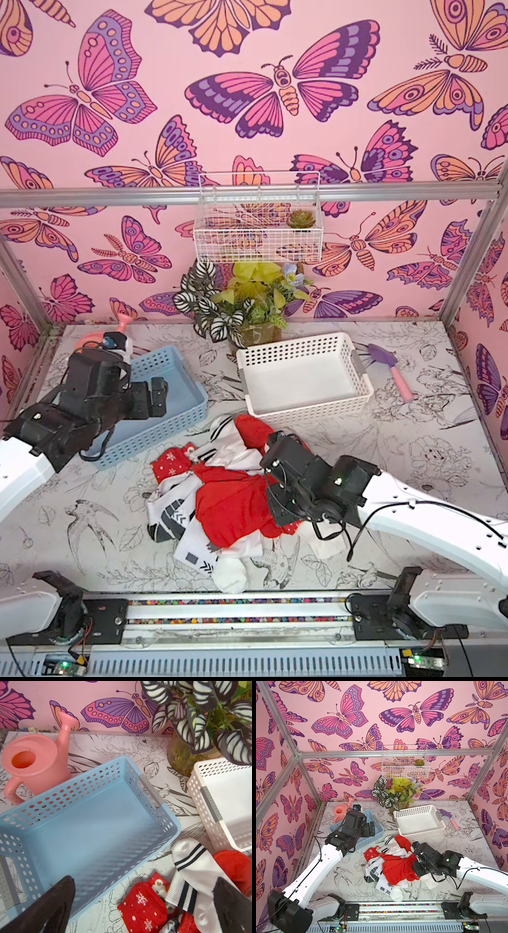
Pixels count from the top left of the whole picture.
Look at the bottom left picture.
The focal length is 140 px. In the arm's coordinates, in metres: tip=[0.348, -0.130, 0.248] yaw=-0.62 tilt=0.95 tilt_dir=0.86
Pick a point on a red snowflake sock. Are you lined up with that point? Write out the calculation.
Red snowflake sock: at (144, 901)
Going straight down, the gripper lands at: (129, 882)
Gap right in the picture ~ 0.027 m
Gap up in the picture ~ -0.031 m
Picture right, in the arm's axes = (cos(yaw), sin(yaw)) = (cos(-0.62), sin(-0.62)) = (0.814, -0.581)
Picture up, in the arm's axes = (-sin(yaw), cos(yaw)) = (0.581, 0.814)
Move = gap right * picture right + gap up * picture up = 0.027 * (0.814, -0.581) + (-0.031) * (0.581, 0.814) = (0.004, -0.041) m
New position = tip + move = (0.348, -0.130) + (0.004, -0.041) = (0.352, -0.171) m
Distance to move = sqrt(0.004**2 + (-0.041)**2) = 0.041 m
Lined up (within 0.02 m)? 0.041 >= 0.02, so no
